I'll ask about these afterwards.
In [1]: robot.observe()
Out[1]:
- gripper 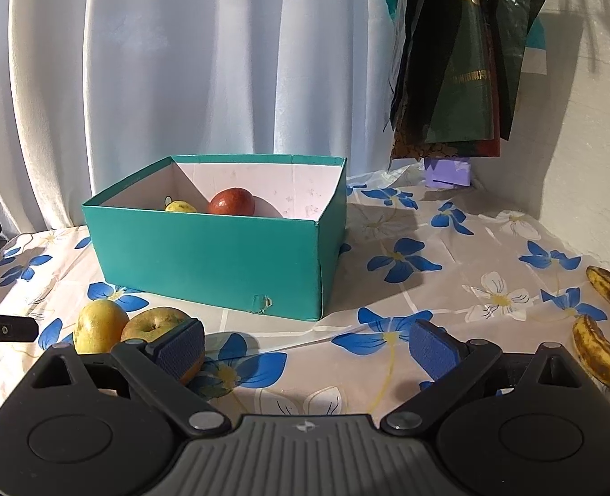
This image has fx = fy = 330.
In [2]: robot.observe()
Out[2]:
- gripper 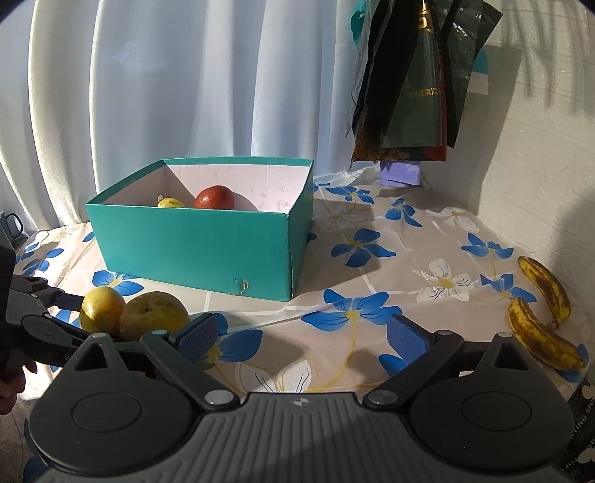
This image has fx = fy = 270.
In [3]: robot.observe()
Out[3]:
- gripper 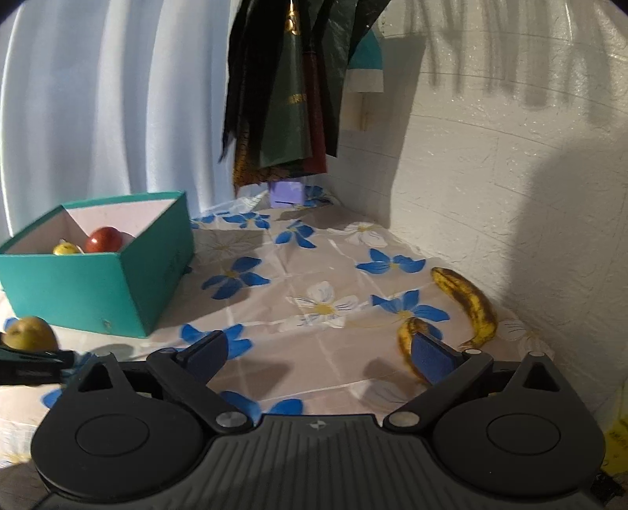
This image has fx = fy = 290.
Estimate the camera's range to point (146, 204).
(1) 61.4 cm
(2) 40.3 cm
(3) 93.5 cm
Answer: (2) 40.3 cm
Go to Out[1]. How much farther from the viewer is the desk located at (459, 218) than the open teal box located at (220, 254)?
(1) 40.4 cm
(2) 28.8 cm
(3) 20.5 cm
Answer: (3) 20.5 cm
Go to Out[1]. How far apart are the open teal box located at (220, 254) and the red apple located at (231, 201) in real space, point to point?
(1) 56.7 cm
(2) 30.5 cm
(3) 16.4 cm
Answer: (3) 16.4 cm
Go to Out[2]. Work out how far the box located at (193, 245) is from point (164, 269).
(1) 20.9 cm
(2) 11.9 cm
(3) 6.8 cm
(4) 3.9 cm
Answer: (3) 6.8 cm
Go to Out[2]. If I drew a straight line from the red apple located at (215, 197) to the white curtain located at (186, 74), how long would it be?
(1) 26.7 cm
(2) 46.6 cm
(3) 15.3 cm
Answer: (1) 26.7 cm
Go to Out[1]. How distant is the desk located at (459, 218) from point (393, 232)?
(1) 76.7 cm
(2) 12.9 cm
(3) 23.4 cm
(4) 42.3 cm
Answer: (2) 12.9 cm
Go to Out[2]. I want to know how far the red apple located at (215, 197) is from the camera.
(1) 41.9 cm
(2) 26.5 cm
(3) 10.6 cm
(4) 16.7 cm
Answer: (1) 41.9 cm
